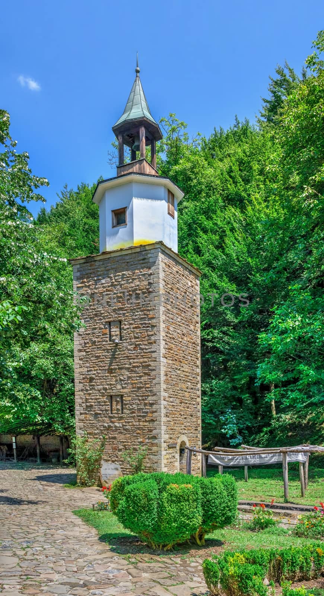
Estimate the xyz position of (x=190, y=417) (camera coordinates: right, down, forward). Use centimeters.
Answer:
(84, 360, 1320)

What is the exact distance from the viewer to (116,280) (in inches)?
502

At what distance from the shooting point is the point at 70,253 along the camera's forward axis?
89.5ft

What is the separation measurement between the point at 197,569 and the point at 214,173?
80.0ft

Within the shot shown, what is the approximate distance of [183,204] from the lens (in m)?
26.1

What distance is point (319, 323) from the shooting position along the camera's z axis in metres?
12.6

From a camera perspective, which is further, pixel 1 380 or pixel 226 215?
pixel 226 215

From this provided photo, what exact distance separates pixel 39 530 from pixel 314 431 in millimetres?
13076

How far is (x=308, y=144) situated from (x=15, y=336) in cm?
1087

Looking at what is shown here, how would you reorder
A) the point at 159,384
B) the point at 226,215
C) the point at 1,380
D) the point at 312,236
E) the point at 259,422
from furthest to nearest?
the point at 226,215, the point at 259,422, the point at 312,236, the point at 159,384, the point at 1,380

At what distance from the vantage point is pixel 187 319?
13.8 m

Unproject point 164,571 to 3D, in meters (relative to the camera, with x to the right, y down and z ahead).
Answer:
(0.03, 3.31, 5.32)

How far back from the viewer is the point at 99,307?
1297 cm

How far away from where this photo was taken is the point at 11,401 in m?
9.38

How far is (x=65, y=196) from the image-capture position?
129 feet

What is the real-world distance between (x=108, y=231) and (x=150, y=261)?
2.07 m

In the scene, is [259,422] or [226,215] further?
[226,215]

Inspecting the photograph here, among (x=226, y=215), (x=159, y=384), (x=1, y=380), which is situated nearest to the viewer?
(x=1, y=380)

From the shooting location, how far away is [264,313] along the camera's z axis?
1944cm

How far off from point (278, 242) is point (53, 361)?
10.0 meters

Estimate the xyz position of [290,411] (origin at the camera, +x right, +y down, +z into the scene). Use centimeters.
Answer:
(544, 481, 1866)

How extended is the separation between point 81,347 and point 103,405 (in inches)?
73.6

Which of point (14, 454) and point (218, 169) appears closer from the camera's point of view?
point (14, 454)
